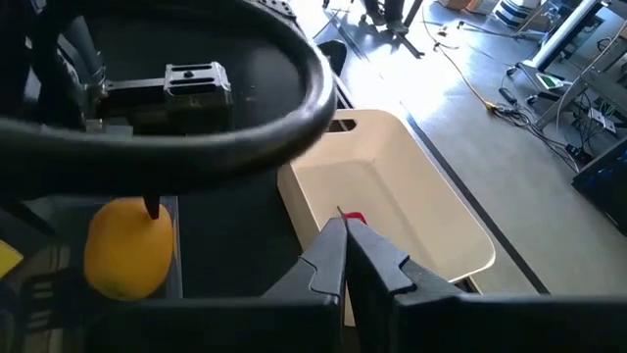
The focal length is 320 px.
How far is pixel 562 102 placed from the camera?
2478 mm

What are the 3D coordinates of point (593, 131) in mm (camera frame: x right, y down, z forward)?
(2149, -354, 2467)

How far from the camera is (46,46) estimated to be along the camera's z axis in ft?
0.405

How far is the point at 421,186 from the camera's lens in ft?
1.094

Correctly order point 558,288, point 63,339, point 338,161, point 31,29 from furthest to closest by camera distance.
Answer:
point 558,288 → point 338,161 → point 63,339 → point 31,29

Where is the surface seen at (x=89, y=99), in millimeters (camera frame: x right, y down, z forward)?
(-113, -38, 155)

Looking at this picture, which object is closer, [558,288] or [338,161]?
[338,161]

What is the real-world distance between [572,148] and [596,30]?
184.6 cm

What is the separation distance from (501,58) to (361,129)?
12.692 ft

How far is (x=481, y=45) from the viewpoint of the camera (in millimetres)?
3546

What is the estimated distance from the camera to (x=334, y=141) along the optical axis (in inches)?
14.26

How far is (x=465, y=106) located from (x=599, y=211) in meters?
1.120

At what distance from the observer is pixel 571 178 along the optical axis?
2223 millimetres

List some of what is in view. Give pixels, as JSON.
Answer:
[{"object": "red berry", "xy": [354, 216]}]

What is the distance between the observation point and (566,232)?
180.9 cm

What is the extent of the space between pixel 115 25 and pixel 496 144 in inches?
93.27

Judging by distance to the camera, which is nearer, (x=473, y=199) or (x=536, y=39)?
(x=473, y=199)

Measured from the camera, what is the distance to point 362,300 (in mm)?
78
